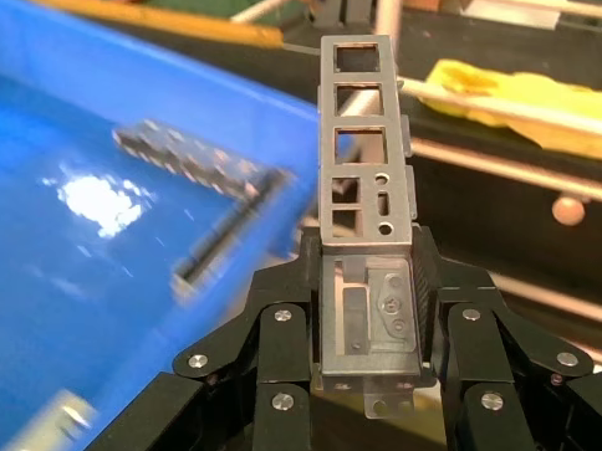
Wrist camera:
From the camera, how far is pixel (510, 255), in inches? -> 47.7 in
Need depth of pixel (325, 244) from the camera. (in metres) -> 0.161 m
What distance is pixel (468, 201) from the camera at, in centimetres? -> 132.8 cm
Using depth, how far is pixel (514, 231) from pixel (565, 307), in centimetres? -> 22.1 cm
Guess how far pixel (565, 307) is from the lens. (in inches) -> 44.5 in
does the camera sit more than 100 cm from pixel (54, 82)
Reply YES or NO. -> NO
